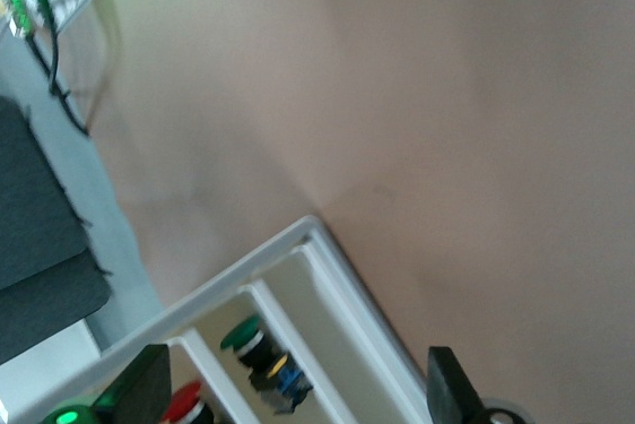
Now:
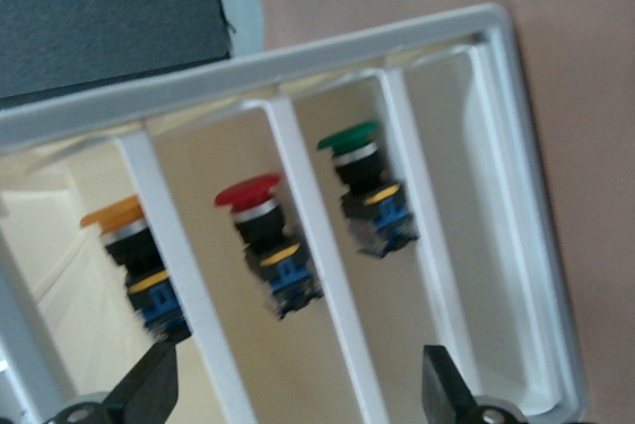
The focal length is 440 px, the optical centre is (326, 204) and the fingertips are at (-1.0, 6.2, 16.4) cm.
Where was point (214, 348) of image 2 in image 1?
out of view
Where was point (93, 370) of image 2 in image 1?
out of view
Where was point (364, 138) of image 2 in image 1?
[253, 330]
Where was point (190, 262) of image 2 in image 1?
out of view
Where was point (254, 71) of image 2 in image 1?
[165, 324]
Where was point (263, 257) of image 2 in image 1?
out of view
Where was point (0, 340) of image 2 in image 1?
out of view
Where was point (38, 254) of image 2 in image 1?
out of view
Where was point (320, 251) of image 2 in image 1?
out of view
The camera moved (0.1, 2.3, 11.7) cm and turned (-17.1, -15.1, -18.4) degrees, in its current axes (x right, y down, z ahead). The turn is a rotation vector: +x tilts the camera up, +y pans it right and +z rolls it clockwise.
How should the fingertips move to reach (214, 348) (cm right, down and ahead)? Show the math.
Same point in image 1: out of view, so can't triangulate
Depth ≈ 19.3 cm
Right of the camera = (x - centre x) × depth / focal length = (214 - 326) × 19.3 / 440 = -4.9 cm
Down from the camera = (y - centre y) × depth / focal length = (348 - 204) × 19.3 / 440 = 6.3 cm
Offset = (right, down, depth) - fingertips = (-4.9, 6.3, 19.3) - (-1.0, 6.2, 16.4) = (-3.9, 0.1, 2.9) cm
Between the fingers? no
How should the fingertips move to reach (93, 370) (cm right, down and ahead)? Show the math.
Same point in image 1: out of view, so can't triangulate
Depth ≈ 25.6 cm
Right of the camera ≈ -13.8 cm
Down from the camera ≈ 9.7 cm
Offset = (right, down, depth) - fingertips = (-13.8, 9.7, 25.6) - (-1.0, 6.2, 16.4) = (-12.8, 3.5, 9.2) cm
Between the fingers? no
